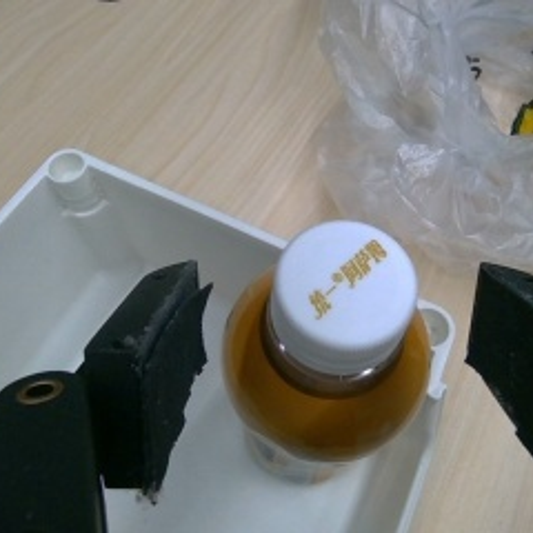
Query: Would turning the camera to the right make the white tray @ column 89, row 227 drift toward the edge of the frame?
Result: yes
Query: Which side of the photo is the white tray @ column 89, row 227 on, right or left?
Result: left
